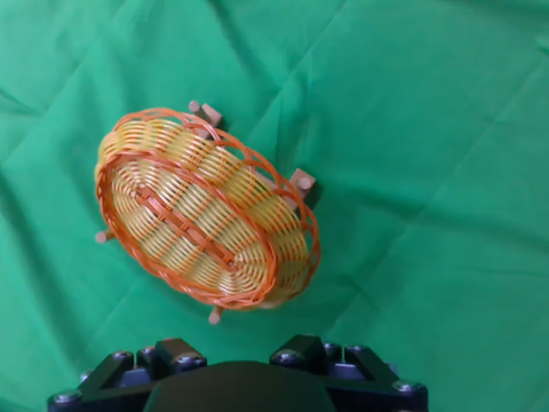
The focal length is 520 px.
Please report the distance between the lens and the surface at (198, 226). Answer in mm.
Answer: 404 mm.
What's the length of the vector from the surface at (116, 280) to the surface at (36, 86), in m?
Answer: 0.216 m.
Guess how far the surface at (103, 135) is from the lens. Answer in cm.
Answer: 51.9 cm.
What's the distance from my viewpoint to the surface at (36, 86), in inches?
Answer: 20.4 in.
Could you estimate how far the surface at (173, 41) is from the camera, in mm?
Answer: 513 mm.
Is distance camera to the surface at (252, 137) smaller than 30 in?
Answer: Yes.
